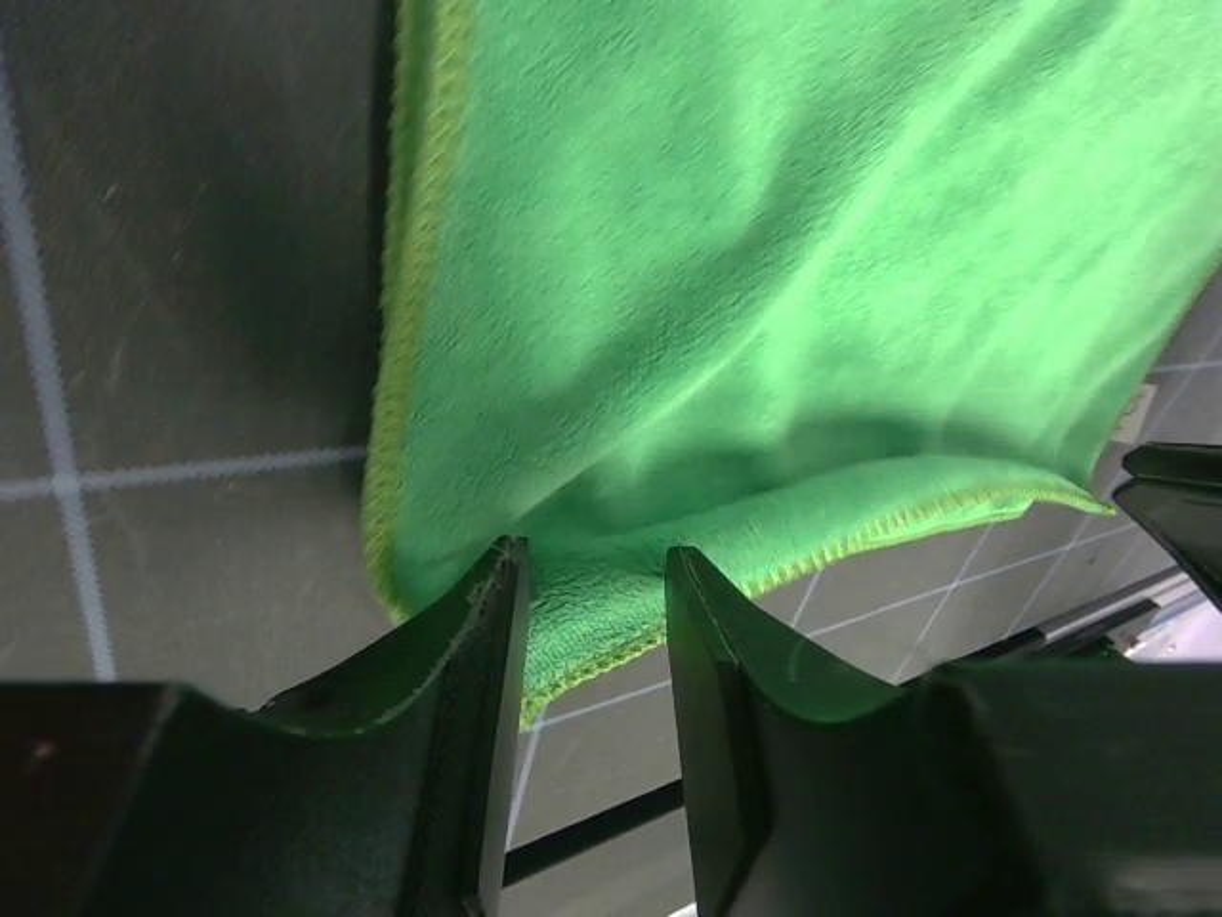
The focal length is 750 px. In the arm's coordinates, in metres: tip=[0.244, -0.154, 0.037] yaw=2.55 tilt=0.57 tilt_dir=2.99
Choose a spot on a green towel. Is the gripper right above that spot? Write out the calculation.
Green towel: pixel (783, 287)
Where the gripper would land: (560, 511)
Gap right in the picture ≈ 0.049 m
Gap up in the picture ≈ 0.042 m
Picture right, in the arm's axes = (cos(yaw), sin(yaw)) = (cos(2.55), sin(2.55)) = (-0.830, 0.558)
Picture up, in the arm's axes = (-sin(yaw), cos(yaw)) = (-0.558, -0.830)
Move = gap right * picture right + gap up * picture up = 0.049 * (-0.830, 0.558) + 0.042 * (-0.558, -0.830) = (-0.064, -0.008) m
Goal = tip + move = (0.244, -0.154) + (-0.064, -0.008) = (0.180, -0.162) m
Distance to move = sqrt((-0.064)^2 + (-0.008)^2) = 0.064 m
Lined up (within 0.02 m)? 0.064 >= 0.02, so no
